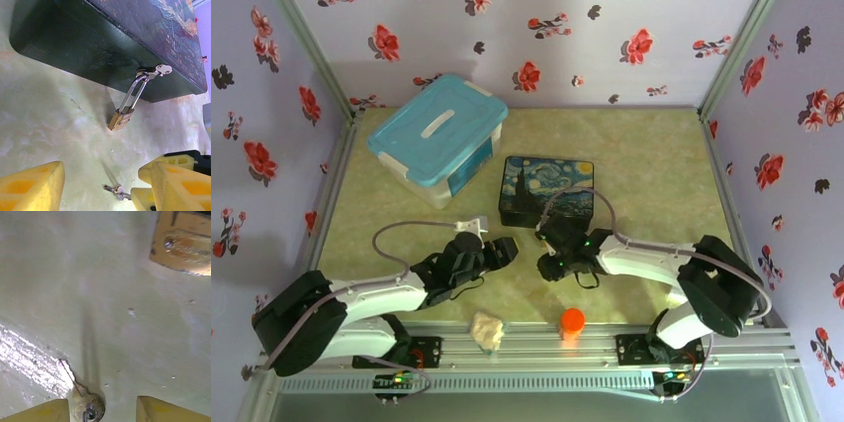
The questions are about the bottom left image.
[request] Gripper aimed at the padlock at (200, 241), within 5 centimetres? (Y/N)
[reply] N
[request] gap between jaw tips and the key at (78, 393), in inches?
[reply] approx. 1.0 inches
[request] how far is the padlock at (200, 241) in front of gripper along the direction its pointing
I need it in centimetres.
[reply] approx. 1.7 centimetres
